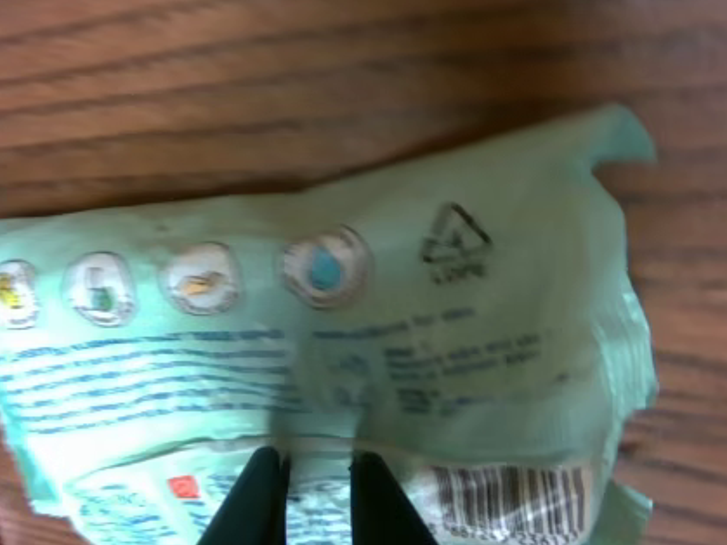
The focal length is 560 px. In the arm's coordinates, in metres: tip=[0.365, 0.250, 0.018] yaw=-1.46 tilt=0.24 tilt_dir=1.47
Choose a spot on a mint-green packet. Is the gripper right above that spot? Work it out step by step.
Mint-green packet: at (304, 313)
Spot straight below the gripper: (335, 478)
Error right in the image ≈ -0.005 m
Error up in the image ≈ 0.030 m
Image right, in the arm's axes = (cos(yaw), sin(yaw)) = (cos(-1.46), sin(-1.46)) = (0.111, -0.994)
Image up, in the arm's axes = (-sin(yaw), cos(yaw)) = (0.994, 0.111)
Move = error right × image right + error up × image up = -0.005 × (0.111, -0.994) + 0.030 × (0.994, 0.111) = (0.029, 0.008) m
Target = tip + move = (0.365, 0.250) + (0.029, 0.008) = (0.394, 0.258) m
Distance to move = √(0.029² + 0.008²) = 0.030 m
Lined up (within 0.02 m)? 0.030 ≥ 0.02, so no
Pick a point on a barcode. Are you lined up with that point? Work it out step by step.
Barcode: at (523, 497)
Spot straight below the gripper: (335, 478)
Error right in the image ≈ 0.031 m
Error up in the image ≈ 0.002 m
Image right, in the arm's axes = (cos(yaw), sin(yaw)) = (cos(-1.46), sin(-1.46)) = (0.111, -0.994)
Image up, in the arm's axes = (-sin(yaw), cos(yaw)) = (0.994, 0.111)
Move = error right × image right + error up × image up = 0.031 × (0.111, -0.994) + 0.002 × (0.994, 0.111) = (0.005, -0.031) m
Target = tip + move = (0.365, 0.250) + (0.005, -0.031) = (0.370, 0.219) m
Distance to move = √(0.005² + (-0.031)²) = 0.031 m
Lined up (within 0.02 m)? 0.031 ≥ 0.02, so no
